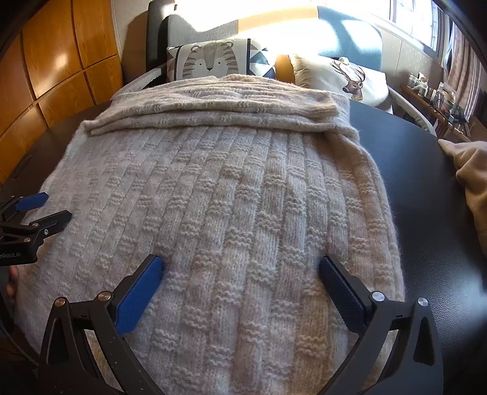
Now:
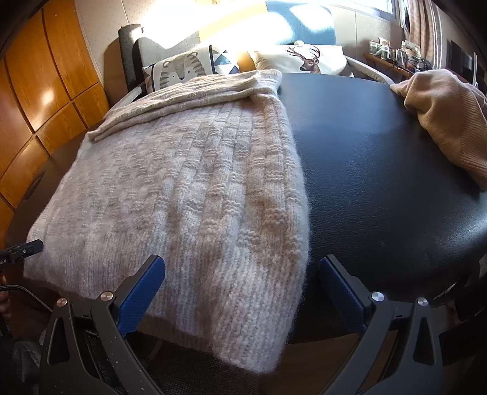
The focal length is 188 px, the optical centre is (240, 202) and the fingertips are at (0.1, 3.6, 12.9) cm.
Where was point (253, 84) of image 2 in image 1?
[333, 116]
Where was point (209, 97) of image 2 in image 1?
[270, 116]
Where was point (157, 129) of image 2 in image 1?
[184, 151]
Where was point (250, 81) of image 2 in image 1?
[329, 111]
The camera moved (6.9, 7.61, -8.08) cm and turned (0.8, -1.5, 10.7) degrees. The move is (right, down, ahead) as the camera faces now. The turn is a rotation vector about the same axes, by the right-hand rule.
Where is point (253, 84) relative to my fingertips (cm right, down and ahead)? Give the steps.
Same point in image 1: (333, 116)
Lens distortion: too large to triangulate
Depth by eye ≈ 24.9 cm
Right of the camera ≈ 2.1 cm
Down from the camera ≈ -18.4 cm
From the fingertips = (right, down, depth) - fingertips = (2.1, -18.4, 24.9) - (0.1, 3.6, 12.9) = (2.0, -22.0, 12.0) cm
Between the fingers? no
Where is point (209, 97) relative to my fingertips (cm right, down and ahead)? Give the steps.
Same point in image 1: (270, 116)
Lens distortion: too large to triangulate
Depth by eye ≈ 26.6 cm
Right of the camera ≈ -4.9 cm
Down from the camera ≈ -17.1 cm
From the fingertips = (right, down, depth) - fingertips = (-4.9, -17.1, 26.6) - (0.1, 3.6, 12.9) = (-5.0, -20.7, 13.7) cm
Between the fingers? no
